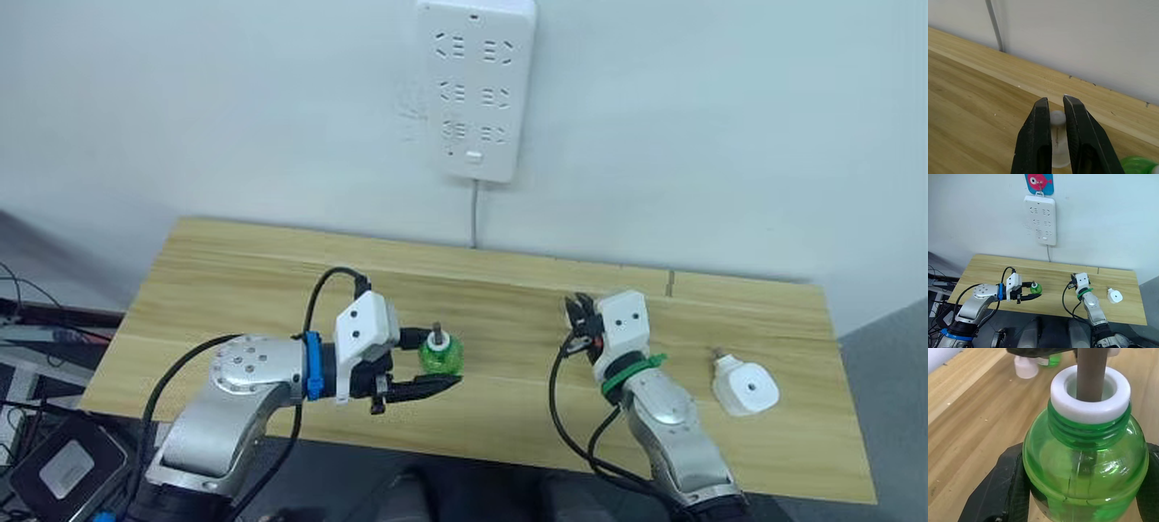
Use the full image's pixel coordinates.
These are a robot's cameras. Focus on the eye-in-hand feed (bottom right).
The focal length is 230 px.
Estimate the camera's range to the green bottle seen at (1084, 464). Answer in cm.
=> 6.6
Any idea how far the spot at pixel (1068, 389) is from the spot at pixel (1092, 485), in cm?
=> 2.9
Estimate the depth separation of the spot at pixel (940, 515) relative to the spot at pixel (1092, 485). Answer in cm.
=> 11.5
